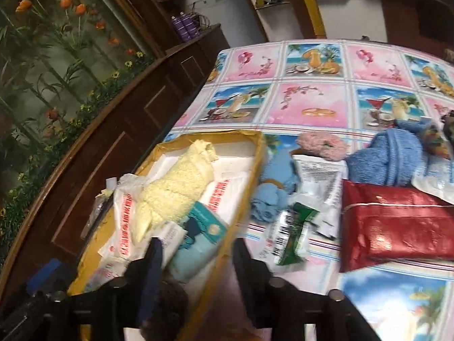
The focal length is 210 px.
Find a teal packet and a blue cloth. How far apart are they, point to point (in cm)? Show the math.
Teal packet: pixel (200, 244), depth ≈ 19.1 cm
Blue cloth: pixel (270, 194), depth ≈ 18.6 cm
Difference in the image plane ≈ 8.1 cm
Depth difference = 19.1 - 18.6 = 0.5 cm
Straight-line distance = sqrt(difference in the image plane^2 + depth difference^2) = sqrt(8.1^2 + 0.5^2) = 8.1 cm
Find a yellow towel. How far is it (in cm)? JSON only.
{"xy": [173, 187], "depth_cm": 22.8}
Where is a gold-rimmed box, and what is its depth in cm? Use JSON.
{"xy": [254, 177], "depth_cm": 19.3}
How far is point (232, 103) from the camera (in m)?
0.364
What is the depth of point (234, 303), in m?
0.169
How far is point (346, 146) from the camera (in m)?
0.169
